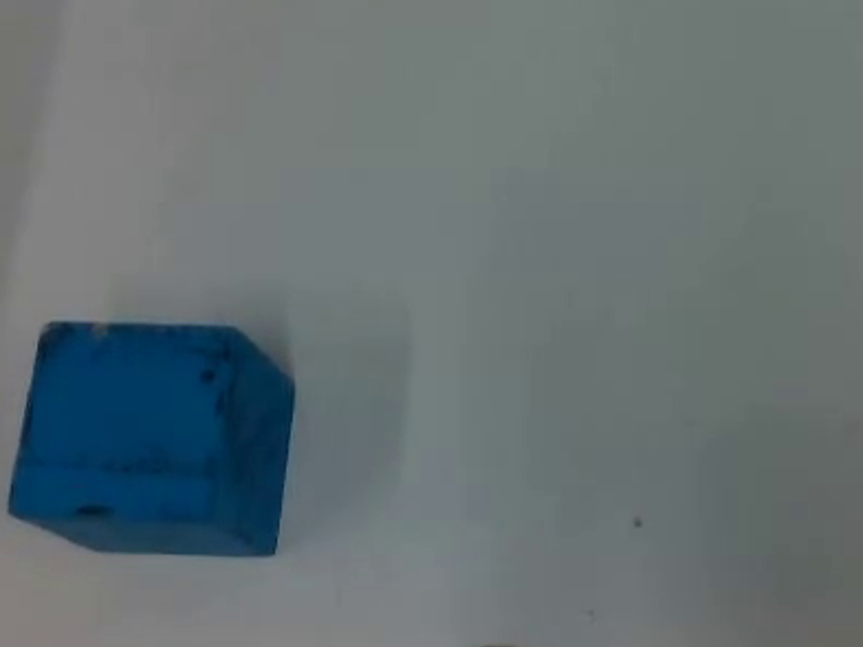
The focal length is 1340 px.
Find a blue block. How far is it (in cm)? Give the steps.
Pixel: (153, 441)
Opposite edges: (23, 434), (287, 443)
Size in pixels = √((287 − 23)² + (443 − 434)²) = 264 px
Physical size ≈ 6.6 cm
Distance = focal length × physical size ÷ size in pixels = 1340 × 6.6 ÷ 264 = 33.5 cm
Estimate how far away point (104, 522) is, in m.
0.326
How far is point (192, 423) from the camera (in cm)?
32.5
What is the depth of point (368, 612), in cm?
35.8
